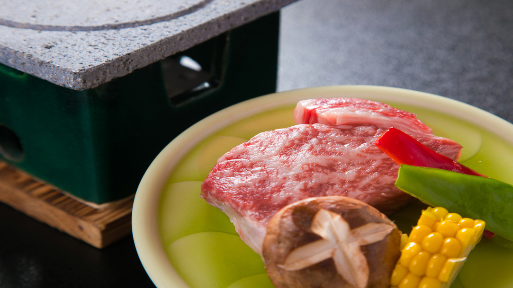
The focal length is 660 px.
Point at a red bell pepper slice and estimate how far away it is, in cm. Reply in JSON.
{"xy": [419, 155], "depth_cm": 24.5}
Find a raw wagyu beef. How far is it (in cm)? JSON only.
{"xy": [314, 164], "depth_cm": 24.5}
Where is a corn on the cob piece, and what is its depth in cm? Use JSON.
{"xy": [436, 249], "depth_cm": 20.9}
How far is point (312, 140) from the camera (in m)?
0.258
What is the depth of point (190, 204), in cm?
25.1
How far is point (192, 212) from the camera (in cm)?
24.8
